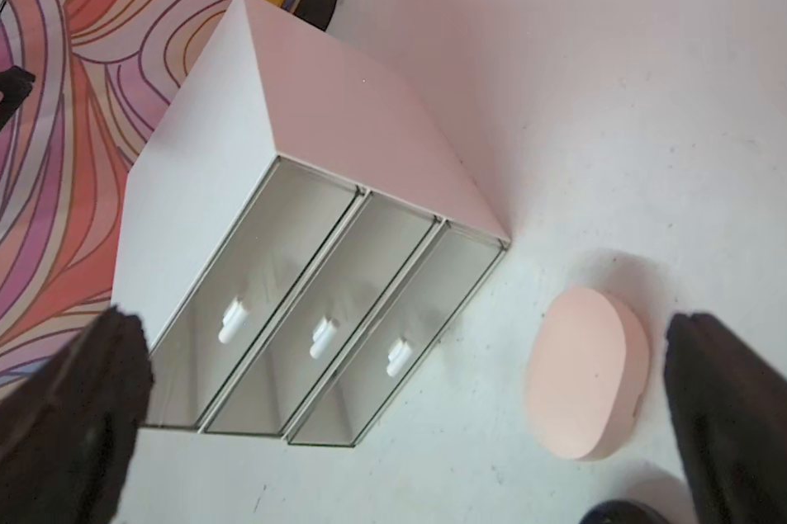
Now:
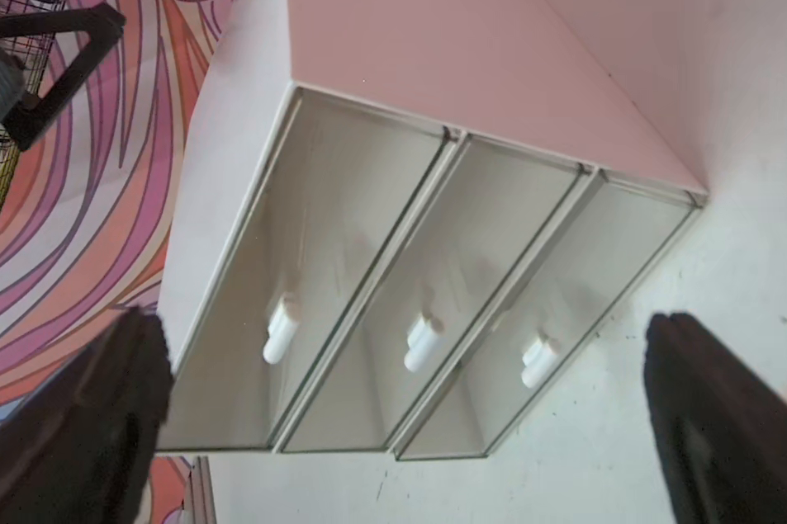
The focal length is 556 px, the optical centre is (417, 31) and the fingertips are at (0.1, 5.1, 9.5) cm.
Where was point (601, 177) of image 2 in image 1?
[447, 226]
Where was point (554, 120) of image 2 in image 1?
[423, 185]
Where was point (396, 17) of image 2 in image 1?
[328, 115]
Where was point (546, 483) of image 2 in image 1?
[397, 457]
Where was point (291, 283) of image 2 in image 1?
[241, 288]
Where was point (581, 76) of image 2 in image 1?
[441, 160]
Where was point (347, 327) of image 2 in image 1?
[273, 326]
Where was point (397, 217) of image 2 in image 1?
[317, 248]
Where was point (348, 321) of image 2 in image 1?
[274, 322]
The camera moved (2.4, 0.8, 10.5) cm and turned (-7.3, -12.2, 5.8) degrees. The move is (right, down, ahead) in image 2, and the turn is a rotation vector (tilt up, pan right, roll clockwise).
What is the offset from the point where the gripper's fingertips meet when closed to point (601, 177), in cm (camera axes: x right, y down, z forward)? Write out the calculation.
Same point in image 1: (447, 226)
Lens distortion: small, but non-square pixels can throw off triangulation
Depth by eye ≈ 16.8 cm
Right of the camera ≈ 5.6 cm
Down from the camera ≈ 4.1 cm
Offset = (right, down, depth) − fingertips = (5.6, 4.1, 16.8) − (0.1, 5.1, 9.5) = (5.5, -1.0, 7.3) cm
If I closed now, would that point be between the fingertips? no
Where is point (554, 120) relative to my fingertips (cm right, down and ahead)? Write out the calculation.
Same point in image 1: (423, 185)
Lens distortion: small, but non-square pixels can throw off triangulation
Depth by eye ≈ 17.7 cm
Right of the camera ≈ 4.4 cm
Down from the camera ≈ 2.6 cm
Offset = (right, down, depth) − fingertips = (4.4, 2.6, 17.7) − (0.1, 5.1, 9.5) = (4.3, -2.5, 8.2) cm
If I closed now, would that point be between the fingertips? no
